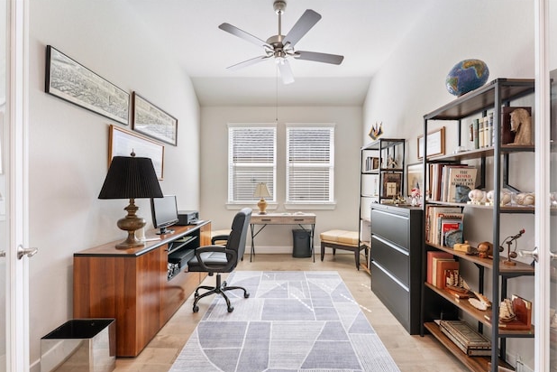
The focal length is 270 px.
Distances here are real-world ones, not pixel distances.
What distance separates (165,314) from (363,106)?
14.9ft

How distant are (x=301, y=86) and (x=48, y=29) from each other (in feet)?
11.8

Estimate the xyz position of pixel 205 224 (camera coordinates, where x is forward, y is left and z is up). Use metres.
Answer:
(3.63, 0.99, -0.52)

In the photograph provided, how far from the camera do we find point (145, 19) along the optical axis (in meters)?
3.02

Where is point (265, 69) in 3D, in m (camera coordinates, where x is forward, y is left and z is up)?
(4.29, 0.21, 1.83)

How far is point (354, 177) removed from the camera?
16.8ft

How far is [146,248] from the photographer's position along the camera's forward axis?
210 cm

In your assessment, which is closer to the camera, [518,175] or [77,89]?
[518,175]

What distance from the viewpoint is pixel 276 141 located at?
5150 millimetres

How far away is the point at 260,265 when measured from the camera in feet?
14.3

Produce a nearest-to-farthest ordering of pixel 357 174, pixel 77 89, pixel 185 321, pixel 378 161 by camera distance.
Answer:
1. pixel 77 89
2. pixel 185 321
3. pixel 378 161
4. pixel 357 174

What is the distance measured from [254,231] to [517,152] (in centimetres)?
413

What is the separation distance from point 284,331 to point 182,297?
1.21 metres

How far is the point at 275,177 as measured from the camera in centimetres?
517

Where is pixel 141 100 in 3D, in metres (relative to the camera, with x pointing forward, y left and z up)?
(2.99, 1.51, 0.94)

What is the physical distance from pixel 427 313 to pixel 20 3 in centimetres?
325

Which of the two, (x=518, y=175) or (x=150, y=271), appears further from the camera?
(x=150, y=271)

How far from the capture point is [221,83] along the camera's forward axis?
470 cm

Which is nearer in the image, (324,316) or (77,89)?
(77,89)

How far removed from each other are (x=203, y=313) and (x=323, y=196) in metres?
3.15

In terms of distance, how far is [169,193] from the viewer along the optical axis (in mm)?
3768

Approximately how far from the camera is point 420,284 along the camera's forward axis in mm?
2288

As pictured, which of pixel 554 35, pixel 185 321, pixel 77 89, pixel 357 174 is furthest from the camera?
pixel 357 174
